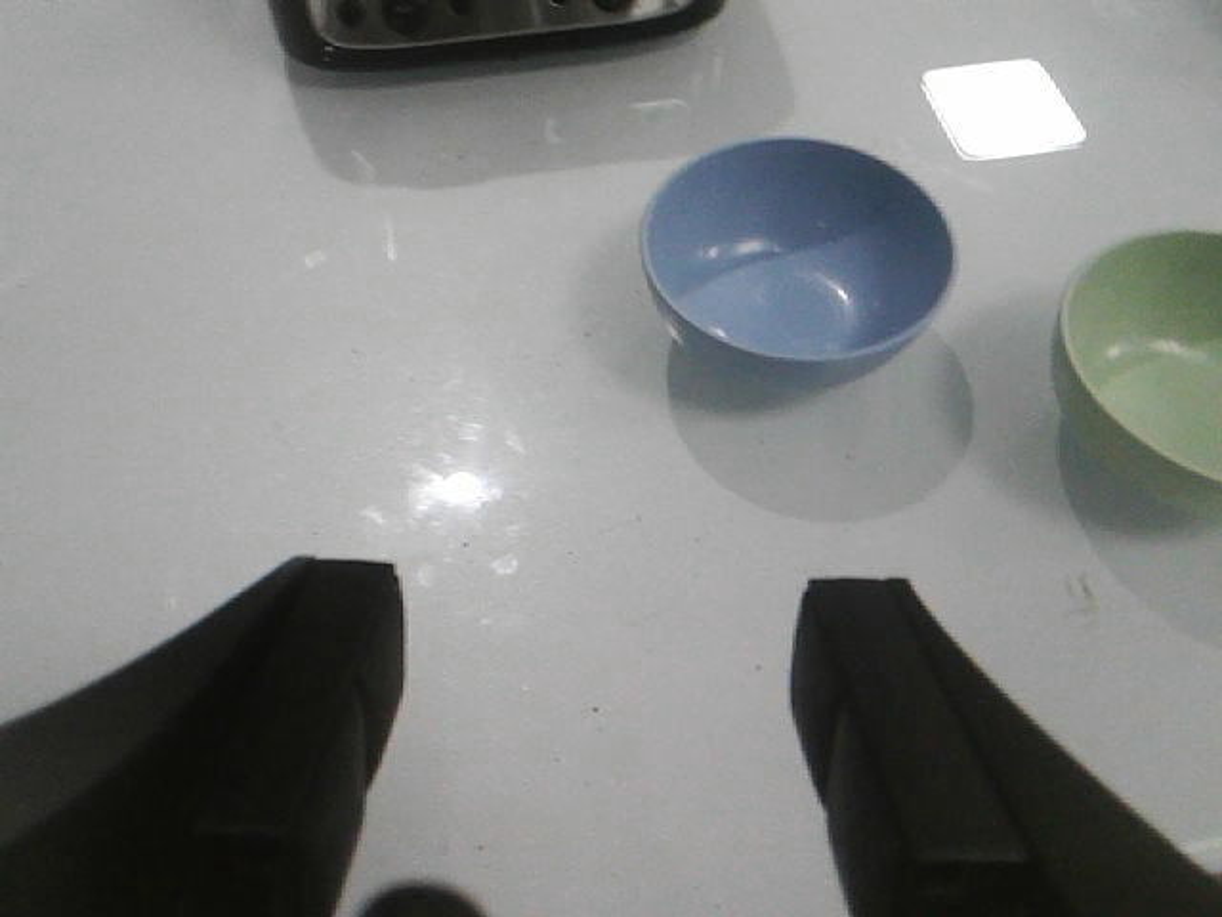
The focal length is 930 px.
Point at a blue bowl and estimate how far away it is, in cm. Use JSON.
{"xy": [800, 251], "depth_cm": 46.1}
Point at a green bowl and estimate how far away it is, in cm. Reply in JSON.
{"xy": [1150, 373], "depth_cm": 42.1}
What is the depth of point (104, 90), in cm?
55.4
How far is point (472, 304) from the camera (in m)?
0.458
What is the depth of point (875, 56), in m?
0.565
